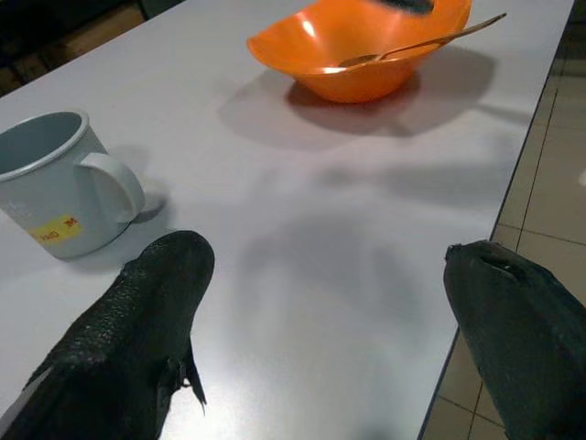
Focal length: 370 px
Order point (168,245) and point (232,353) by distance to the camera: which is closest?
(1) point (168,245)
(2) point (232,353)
(1)

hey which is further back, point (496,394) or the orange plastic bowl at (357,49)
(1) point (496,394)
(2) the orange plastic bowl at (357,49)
(2)

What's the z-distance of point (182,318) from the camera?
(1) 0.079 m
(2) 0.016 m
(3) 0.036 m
(1)

